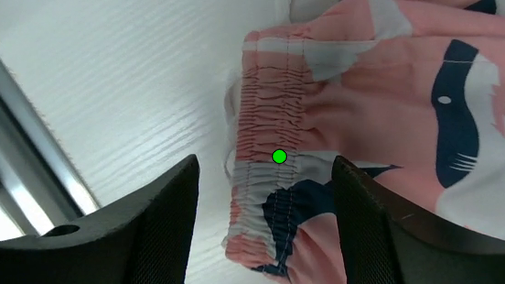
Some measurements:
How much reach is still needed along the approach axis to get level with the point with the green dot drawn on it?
27 millimeters
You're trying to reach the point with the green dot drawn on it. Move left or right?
Right
